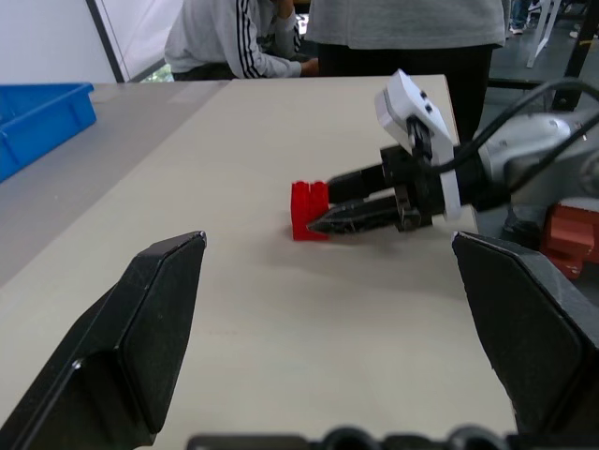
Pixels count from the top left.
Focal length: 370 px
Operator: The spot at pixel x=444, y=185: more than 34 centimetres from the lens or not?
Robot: no
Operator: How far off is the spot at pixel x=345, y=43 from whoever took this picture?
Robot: 78.8 centimetres, roughly.
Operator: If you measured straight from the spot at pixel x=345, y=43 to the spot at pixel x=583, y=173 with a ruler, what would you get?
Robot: About 65.6 centimetres, straight-line.
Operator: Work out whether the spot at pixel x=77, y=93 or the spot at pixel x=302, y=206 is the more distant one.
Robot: Probably the spot at pixel x=77, y=93.
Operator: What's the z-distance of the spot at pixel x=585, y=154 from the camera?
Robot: Estimated at 23.9 centimetres.
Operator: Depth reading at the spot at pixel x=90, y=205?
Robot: Around 39.9 centimetres.
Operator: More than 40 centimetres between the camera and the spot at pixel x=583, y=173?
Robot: no
